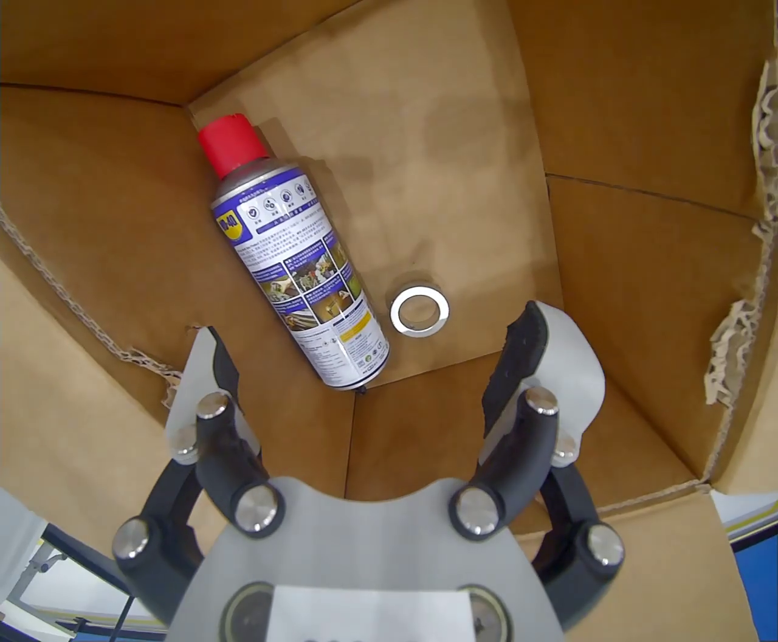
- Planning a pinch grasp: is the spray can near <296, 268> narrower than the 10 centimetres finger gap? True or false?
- true
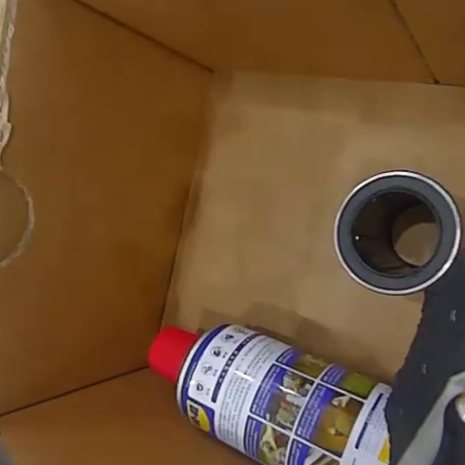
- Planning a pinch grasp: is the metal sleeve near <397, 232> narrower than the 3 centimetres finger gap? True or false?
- false
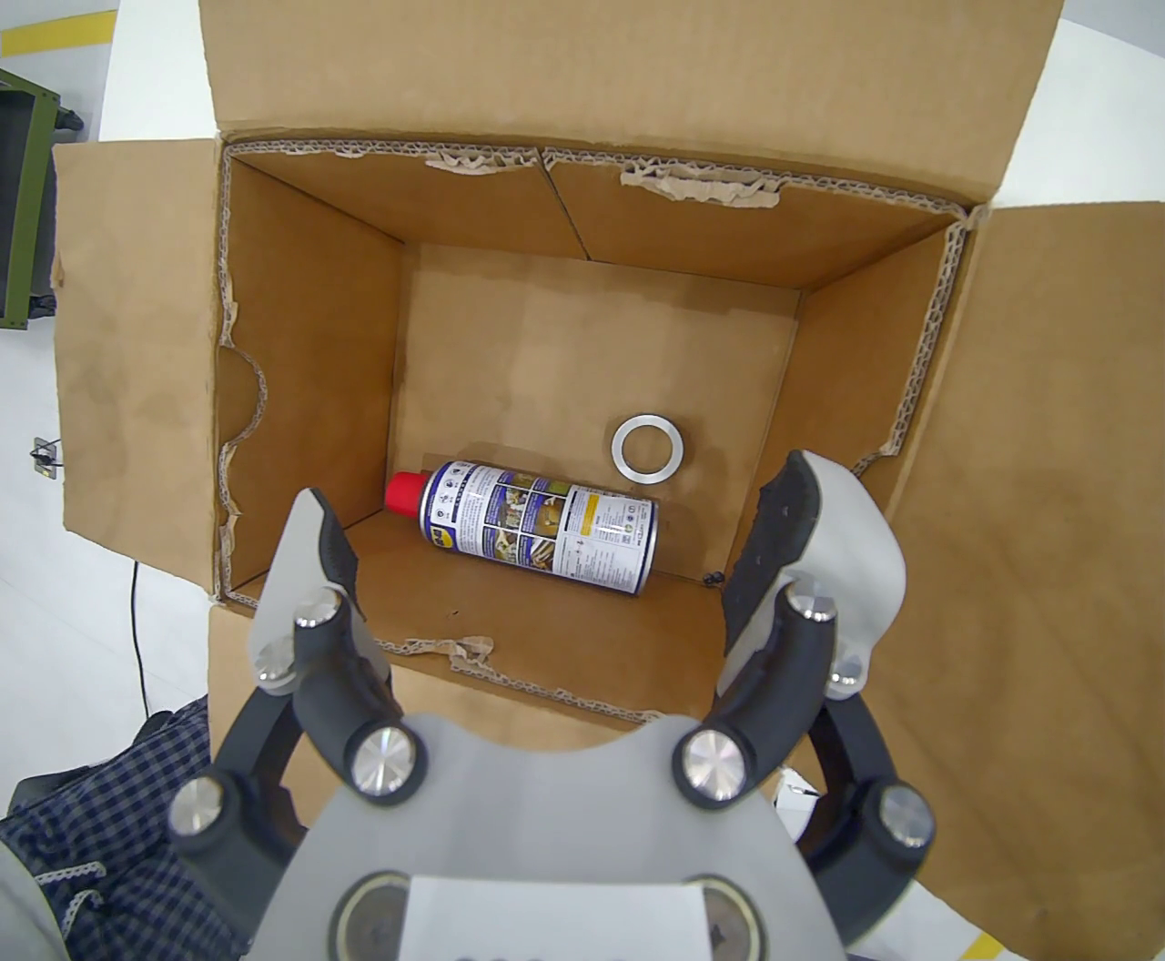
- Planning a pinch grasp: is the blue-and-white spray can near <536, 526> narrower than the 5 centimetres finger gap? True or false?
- false
